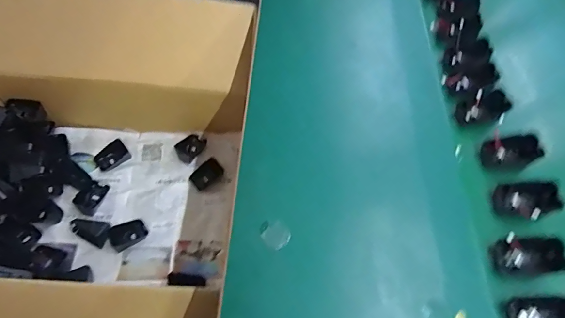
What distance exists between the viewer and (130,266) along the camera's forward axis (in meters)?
0.656

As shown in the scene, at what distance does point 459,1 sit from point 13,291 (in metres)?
0.851

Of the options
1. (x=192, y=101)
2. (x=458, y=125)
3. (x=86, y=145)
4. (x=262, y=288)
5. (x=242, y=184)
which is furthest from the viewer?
(x=86, y=145)

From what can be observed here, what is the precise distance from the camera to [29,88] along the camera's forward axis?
0.687m

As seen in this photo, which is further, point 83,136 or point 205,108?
point 83,136

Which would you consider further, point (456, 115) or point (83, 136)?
point (83, 136)

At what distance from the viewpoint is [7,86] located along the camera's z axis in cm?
68.2

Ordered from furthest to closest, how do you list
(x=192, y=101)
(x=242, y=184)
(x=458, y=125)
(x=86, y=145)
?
(x=86, y=145) → (x=192, y=101) → (x=458, y=125) → (x=242, y=184)

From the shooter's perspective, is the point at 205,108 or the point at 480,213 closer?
the point at 480,213

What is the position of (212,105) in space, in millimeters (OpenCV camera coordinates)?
(-134, -102, 686)

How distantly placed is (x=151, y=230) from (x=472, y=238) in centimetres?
55.2

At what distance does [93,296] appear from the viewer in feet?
1.593

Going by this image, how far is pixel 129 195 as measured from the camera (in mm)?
734

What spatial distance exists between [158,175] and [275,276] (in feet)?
1.453

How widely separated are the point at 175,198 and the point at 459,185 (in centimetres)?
52.2

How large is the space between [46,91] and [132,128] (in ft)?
0.549

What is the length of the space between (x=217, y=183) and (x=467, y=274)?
0.484 meters

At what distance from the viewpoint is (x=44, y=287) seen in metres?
0.490

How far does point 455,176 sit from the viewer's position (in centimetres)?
49.6

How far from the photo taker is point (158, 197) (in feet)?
2.403

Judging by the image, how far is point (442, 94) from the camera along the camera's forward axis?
56.2 centimetres

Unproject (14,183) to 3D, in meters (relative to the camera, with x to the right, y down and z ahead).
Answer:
(-0.517, 0.047, 0.688)

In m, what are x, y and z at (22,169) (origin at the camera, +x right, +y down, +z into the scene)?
(-0.511, 0.020, 0.700)
